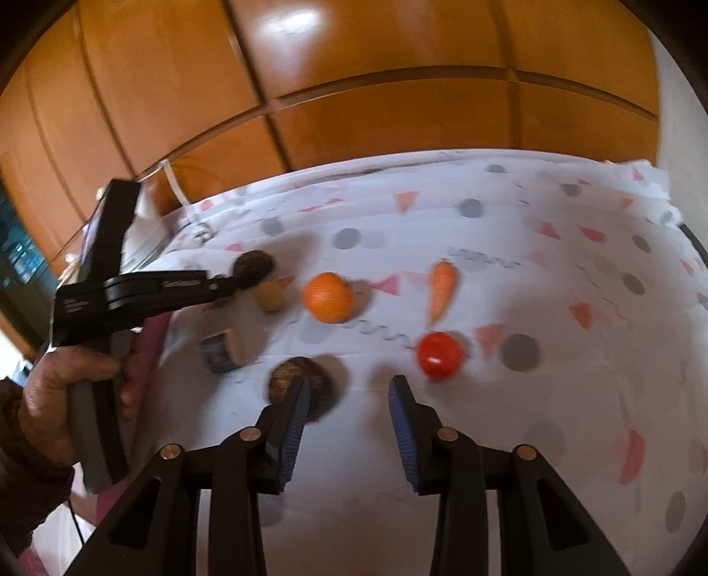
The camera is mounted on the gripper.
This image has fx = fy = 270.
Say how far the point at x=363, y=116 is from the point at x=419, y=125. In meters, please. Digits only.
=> 0.086
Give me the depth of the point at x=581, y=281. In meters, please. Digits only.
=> 0.169
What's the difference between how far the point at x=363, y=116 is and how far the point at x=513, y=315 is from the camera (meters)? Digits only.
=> 0.162
